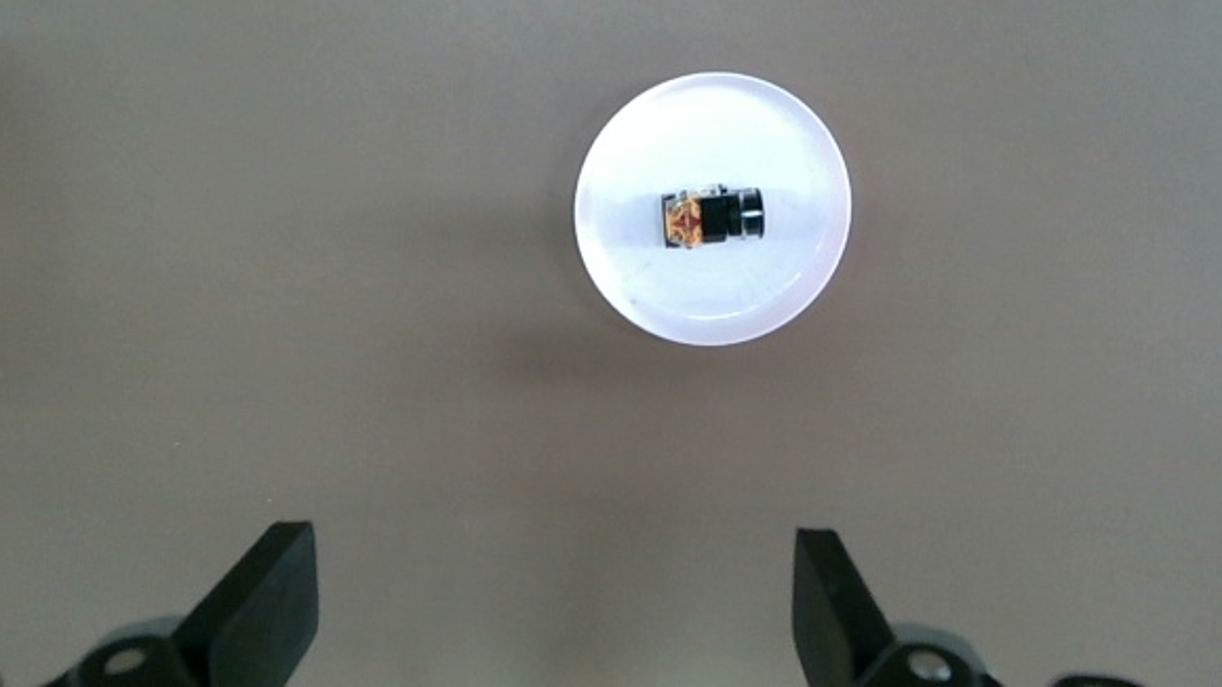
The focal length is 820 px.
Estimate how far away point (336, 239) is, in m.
0.566
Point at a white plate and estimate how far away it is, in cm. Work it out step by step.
Location: (698, 131)
Edge pixels: (614, 307), (809, 111)
Size in the image = √((809 - 614)² + (307 - 111)²) = 276 px
Physical size ≈ 18.5 cm
Depth = focal length × physical size / size in the image = 820 × 18.5 / 276 = 55.0 cm
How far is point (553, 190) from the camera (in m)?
0.561
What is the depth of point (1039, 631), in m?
0.642
